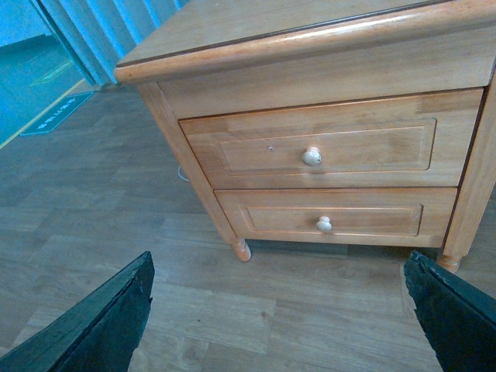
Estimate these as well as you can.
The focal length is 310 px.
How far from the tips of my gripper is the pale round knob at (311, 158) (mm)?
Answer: 331
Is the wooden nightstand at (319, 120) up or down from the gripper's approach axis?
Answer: down
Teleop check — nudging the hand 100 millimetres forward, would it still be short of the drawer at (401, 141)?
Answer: yep
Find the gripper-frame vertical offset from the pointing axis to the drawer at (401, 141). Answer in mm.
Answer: down: 70
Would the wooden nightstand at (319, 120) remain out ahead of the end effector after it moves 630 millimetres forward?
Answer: nope
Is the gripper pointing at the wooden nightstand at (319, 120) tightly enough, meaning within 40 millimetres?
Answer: nope
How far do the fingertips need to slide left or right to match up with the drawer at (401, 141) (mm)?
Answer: right: 183
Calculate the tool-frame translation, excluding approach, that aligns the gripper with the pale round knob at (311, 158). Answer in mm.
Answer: right: 75, down: 102
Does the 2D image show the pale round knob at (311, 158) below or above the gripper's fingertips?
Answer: above
